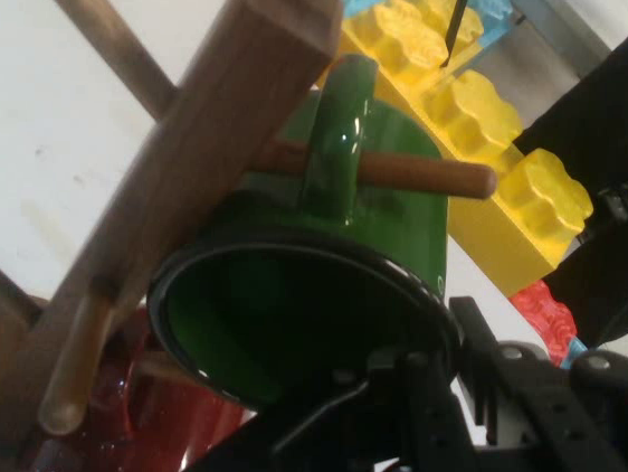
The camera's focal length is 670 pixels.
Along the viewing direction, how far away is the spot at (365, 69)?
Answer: 6.7 inches
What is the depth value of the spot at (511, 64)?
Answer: 90.5 inches
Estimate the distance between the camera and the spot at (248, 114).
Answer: 6.0 inches
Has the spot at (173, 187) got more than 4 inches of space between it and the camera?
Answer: yes
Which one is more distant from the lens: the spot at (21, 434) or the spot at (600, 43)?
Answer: the spot at (600, 43)
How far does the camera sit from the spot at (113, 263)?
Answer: 7.8 inches
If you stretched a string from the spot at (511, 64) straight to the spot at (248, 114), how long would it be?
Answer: 91.4 inches
